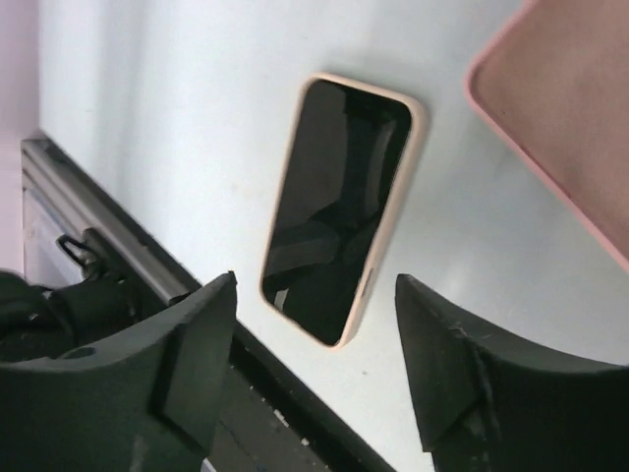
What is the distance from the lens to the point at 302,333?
259 millimetres

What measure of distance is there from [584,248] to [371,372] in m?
0.13

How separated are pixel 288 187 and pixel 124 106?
0.22m

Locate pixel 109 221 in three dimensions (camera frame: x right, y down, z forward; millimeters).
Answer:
(-232, -18, 423)

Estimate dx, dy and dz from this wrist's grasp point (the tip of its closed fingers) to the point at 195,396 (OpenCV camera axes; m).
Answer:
(-0.031, 0.025, -0.050)

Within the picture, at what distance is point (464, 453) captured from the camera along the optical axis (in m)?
0.08

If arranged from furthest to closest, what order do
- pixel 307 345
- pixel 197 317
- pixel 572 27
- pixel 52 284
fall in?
pixel 52 284 → pixel 307 345 → pixel 572 27 → pixel 197 317

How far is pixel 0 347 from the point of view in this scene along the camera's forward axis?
277mm

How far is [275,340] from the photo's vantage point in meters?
0.28

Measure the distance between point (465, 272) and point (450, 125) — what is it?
70 mm

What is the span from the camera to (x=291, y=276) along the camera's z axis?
9.46 inches

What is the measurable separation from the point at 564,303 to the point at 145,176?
1.083 ft

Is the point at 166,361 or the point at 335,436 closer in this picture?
the point at 166,361

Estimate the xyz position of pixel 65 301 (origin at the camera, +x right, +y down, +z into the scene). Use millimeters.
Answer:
(-224, 56, 337)

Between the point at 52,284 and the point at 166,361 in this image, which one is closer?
the point at 166,361

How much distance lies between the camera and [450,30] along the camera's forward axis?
0.554ft

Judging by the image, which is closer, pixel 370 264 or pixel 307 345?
pixel 370 264

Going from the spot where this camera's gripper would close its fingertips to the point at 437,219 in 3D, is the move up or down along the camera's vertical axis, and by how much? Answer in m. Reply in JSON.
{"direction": "up", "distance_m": 0.026}

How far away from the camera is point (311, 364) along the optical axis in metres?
0.26

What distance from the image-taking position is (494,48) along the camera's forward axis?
155mm

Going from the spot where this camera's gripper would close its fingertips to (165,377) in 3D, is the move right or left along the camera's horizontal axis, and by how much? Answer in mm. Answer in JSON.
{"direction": "left", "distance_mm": 31}

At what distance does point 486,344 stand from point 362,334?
0.15 m

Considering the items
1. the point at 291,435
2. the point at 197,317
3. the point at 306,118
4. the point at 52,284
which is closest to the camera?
the point at 197,317

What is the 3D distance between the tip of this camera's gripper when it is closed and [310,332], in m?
0.10

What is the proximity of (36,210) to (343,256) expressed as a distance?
0.52 m

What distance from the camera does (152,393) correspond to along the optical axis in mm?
75

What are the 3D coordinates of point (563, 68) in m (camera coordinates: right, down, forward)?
(0.093, -0.064, 0.144)
